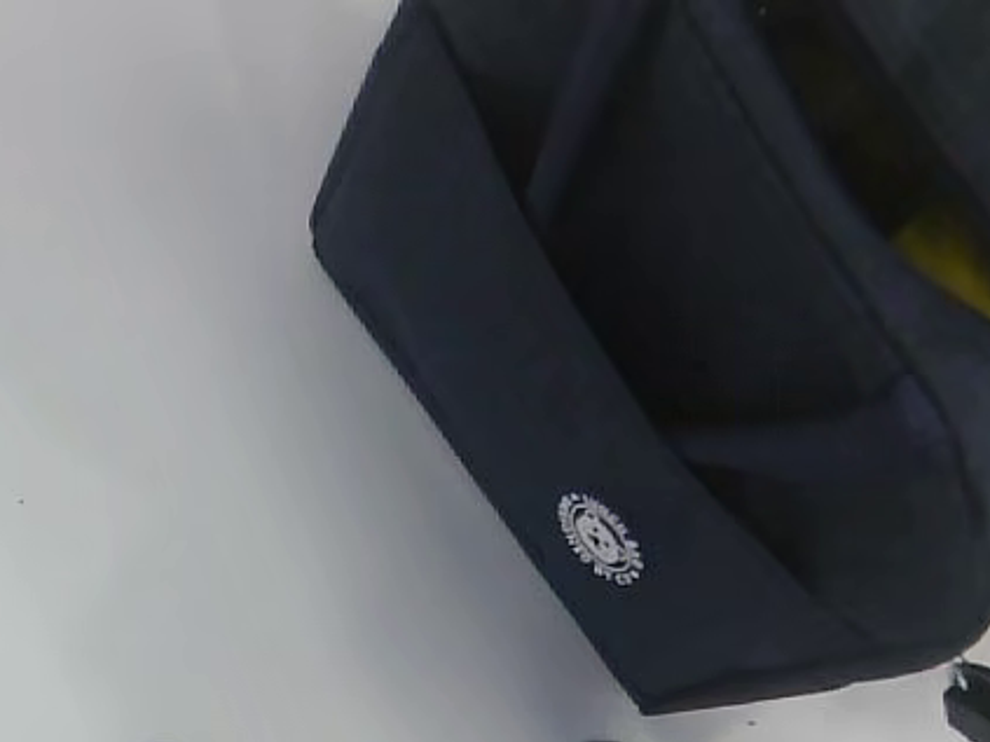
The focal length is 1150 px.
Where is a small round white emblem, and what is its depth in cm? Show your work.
Location: (600, 534)
Edges: (560, 499), (638, 577)
Apparent span = sqrt((638 - 560)^2 + (577 - 499)^2) = 110 px
True span ≈ 3.2 cm
Distance from the camera = focal length * true span / apparent span = 1150 * 3.2 / 110 = 33.5 cm
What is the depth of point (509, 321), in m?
0.31
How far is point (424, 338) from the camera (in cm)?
36.4
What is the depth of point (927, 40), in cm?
27.6
